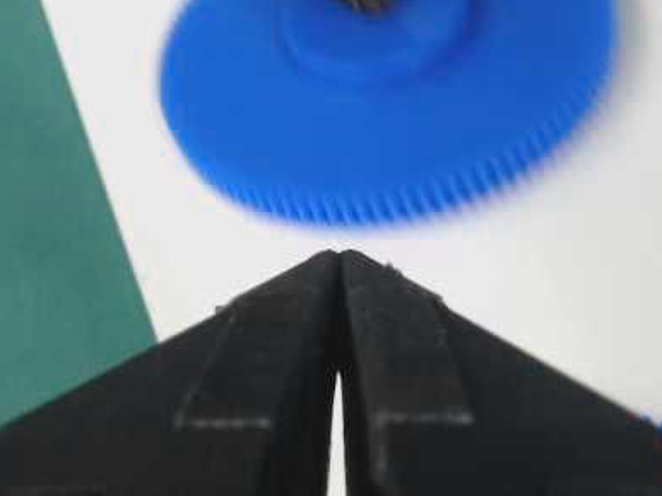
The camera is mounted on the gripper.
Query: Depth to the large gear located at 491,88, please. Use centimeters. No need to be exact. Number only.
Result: 34
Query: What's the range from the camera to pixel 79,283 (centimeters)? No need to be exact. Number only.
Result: 35
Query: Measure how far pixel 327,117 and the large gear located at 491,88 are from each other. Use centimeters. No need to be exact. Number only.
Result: 5
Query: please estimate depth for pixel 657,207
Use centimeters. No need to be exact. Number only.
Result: 31
